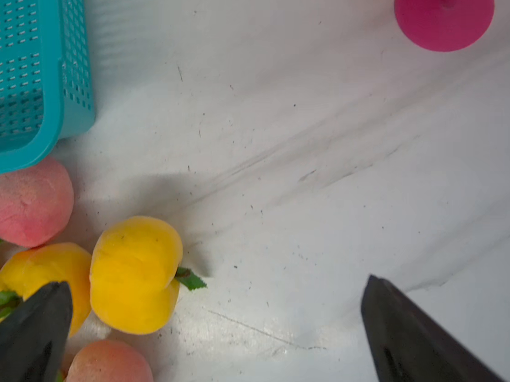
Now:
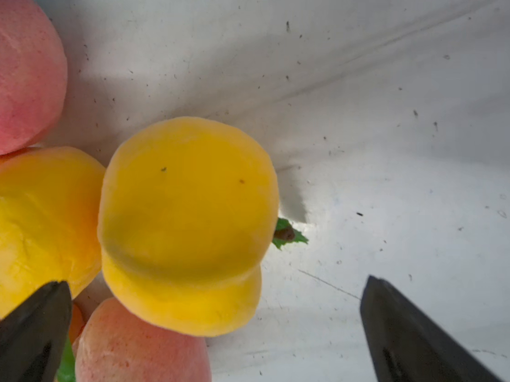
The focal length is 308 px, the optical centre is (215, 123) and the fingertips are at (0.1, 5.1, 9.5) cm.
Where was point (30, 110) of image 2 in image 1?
[55, 219]
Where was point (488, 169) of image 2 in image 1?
[290, 232]
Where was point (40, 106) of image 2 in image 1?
[59, 217]
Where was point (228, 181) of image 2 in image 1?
[152, 242]
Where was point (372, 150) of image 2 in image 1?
[236, 228]
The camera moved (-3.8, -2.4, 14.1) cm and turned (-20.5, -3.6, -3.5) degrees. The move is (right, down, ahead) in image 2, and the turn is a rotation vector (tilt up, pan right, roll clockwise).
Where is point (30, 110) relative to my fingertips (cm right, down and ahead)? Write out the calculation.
Same point in image 1: (55, 219)
Lens distortion: small
Corrected for the turn = (55, 219) rotated by (20.5, 3.6, 3.5) degrees = (83, 96)
Parallax in x = 83 − 30 = 53 px
Pixels from centre = 83 − 215 = -132 px
Depth = (focal length × move right − pixels from centre × move ahead) ÷ parallax = (308 × (-3.8) − (-132) × 14.1) ÷ 53 = (-1170.4 − (-1861.2)) ÷ 53 = 690.8 ÷ 53 = 13.0 cm
Right of the camera = (x − centre x) × depth ÷ focal length = (30 − 215) × 13.0 ÷ 308 = -7.8 cm
Down from the camera = (y − centre y) × depth ÷ focal length = (110 − 123) × 13.0 ÷ 308 = -0.5 cm
From the fingertips = (right, down, depth) − fingertips = (-7.8, -0.5, 13.0) − (0.1, 5.1, 9.5) = (-7.9, -5.6, 3.5) cm
Is that point where the fingertips would close? no
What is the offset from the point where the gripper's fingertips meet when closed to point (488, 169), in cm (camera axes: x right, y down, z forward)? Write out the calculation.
Same point in image 1: (290, 232)
Lens distortion: small
Corrected for the turn = (290, 232) rotated by (20.5, 3.6, 3.5) degrees = (303, 123)
Parallax in x = 303 − 488 = -185 px
Pixels from centre = 303 − 215 = 88 px
Depth = (focal length × move right − pixels from centre × move ahead) ÷ parallax = (308 × (-3.8) − 88 × 14.1) ÷ (-185) = (-1170.4 − 1240.8) ÷ (-185) = -2411.2 ÷ (-185) = 13.0 cm
Right of the camera ≈ 11.6 cm
Down from the camera ≈ 1.8 cm
From the fingertips = (right, down, depth) − fingertips = (11.6, 1.8, 13.0) − (0.1, 5.1, 9.5) = (11.5, -3.3, 3.5) cm
Is that point where the fingertips would close? no
